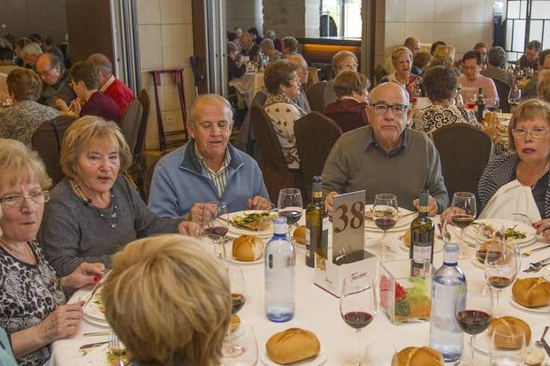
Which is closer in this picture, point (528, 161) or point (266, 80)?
point (528, 161)

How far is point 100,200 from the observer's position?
298 centimetres

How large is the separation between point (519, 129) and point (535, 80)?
12.8 feet

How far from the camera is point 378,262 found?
2264 millimetres

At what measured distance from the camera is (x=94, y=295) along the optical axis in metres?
2.26

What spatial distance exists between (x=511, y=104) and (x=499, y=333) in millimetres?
6044

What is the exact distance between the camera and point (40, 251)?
2.54 m

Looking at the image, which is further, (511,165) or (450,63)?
(450,63)

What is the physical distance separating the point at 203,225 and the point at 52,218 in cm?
59

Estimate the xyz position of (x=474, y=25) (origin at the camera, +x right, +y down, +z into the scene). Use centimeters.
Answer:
(378, -297, 1294)

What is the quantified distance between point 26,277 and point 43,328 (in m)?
0.31

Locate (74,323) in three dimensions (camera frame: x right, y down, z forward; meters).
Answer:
(-0.58, 0.42, 2.07)

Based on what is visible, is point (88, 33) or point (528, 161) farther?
point (88, 33)

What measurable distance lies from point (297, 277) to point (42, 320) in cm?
85

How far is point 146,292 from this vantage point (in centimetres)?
118

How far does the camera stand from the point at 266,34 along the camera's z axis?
15.8 m

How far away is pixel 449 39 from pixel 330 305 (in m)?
11.1

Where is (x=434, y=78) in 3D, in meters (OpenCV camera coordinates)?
(1.20, -0.78, 5.11)

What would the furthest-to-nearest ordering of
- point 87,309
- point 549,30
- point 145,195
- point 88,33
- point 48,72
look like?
point 549,30
point 88,33
point 48,72
point 145,195
point 87,309

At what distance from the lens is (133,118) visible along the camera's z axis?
5.77 m

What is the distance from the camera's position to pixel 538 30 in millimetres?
13313

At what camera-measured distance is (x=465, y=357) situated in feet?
5.88

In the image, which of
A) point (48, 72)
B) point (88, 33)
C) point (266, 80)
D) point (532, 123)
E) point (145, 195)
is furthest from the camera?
point (88, 33)
